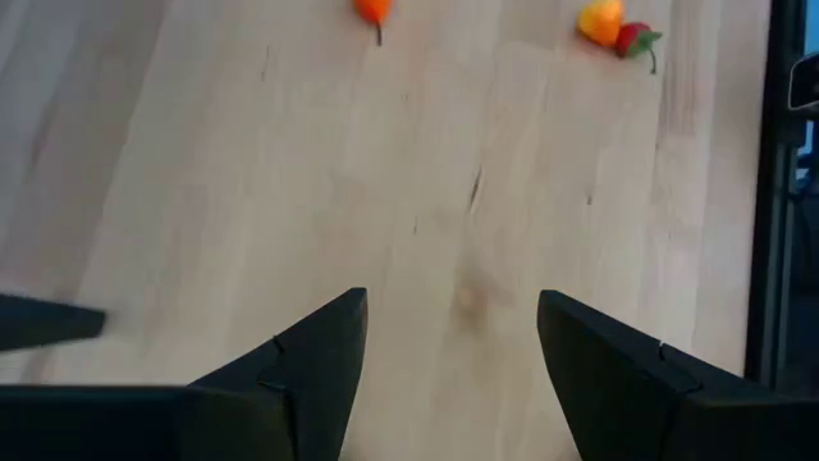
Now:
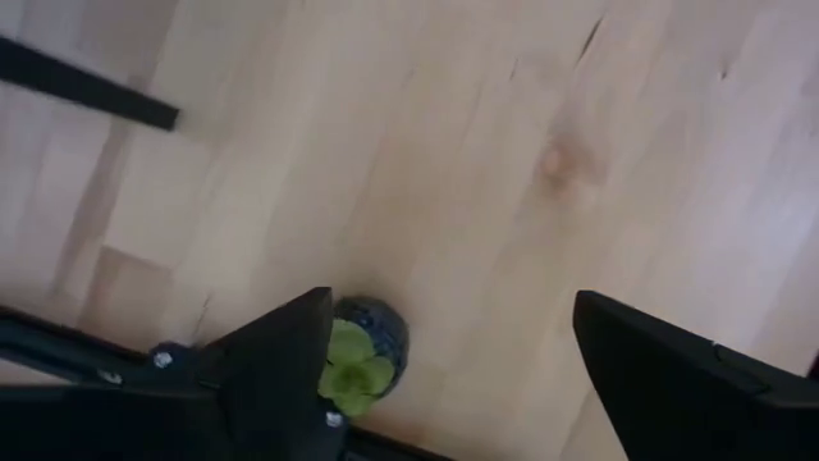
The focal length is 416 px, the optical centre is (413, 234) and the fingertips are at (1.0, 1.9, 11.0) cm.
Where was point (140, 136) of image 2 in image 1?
[63, 356]
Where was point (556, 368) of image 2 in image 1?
out of view
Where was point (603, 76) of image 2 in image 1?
[492, 217]
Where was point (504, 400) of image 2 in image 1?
out of view
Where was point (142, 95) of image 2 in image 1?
[68, 307]
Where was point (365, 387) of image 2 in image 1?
out of view
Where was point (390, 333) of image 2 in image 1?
out of view
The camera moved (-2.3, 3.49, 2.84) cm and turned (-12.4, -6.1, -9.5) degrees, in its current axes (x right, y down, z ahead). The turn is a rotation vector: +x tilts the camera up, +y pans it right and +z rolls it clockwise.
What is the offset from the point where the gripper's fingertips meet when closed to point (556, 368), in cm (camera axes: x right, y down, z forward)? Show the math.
Match in image 1: out of view, so can't triangulate
Depth by eye ≈ 27.5 cm
Right of the camera = (x − centre x) × depth ÷ focal length = (556 − 413) × 27.5 ÷ 416 = 9.5 cm
Down from the camera = (y − centre y) × depth ÷ focal length = (368 − 234) × 27.5 ÷ 416 = 8.9 cm
Offset = (right, down, depth) − fingertips = (9.5, 8.9, 27.5) − (1.0, 1.9, 11.0) = (8.5, 7.0, 16.5) cm
Between the fingers? no
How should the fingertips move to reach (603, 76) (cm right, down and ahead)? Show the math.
Match in image 1: (492, 217)
Lens distortion: small
Without the rotation = (492, 217) rotated by (12.4, 6.1, 9.5) degrees = (552, 141)
Shift in y = 141 − 76 = 65 px
Pixels from centre = 141 − 234 = -93 px
Depth = (focal length × move down − pixels from centre × move ahead) ÷ shift = (416 × 3.49 − (-93) × 2.84) ÷ 65 = (1451.84 − (-264.12)) ÷ 65 = 1715.96 ÷ 65 = 26.4 cm
Right of the camera ≈ 12.2 cm
Down from the camera ≈ -10.1 cm
Offset = (right, down, depth) − fingertips = (12.2, -10.1, 26.4) − (1.0, 1.9, 11.0) = (11.2, -12.0, 15.4) cm
Between the fingers? no
